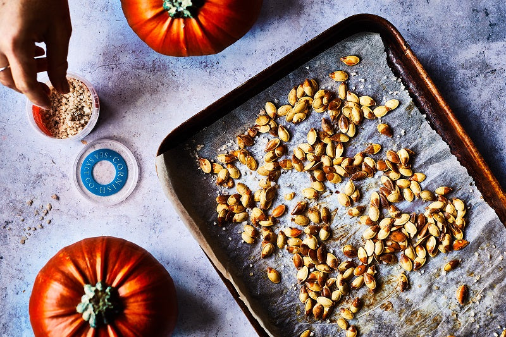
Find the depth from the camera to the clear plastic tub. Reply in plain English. The clear plastic tub appears at a camera distance of 0.794m.
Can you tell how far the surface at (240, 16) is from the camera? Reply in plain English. The surface at (240, 16) lies at roughly 0.751m from the camera.
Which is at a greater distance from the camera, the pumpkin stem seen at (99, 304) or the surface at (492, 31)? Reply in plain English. In this photo, of the pumpkin stem seen at (99, 304) and the surface at (492, 31), the more distant one is the surface at (492, 31).
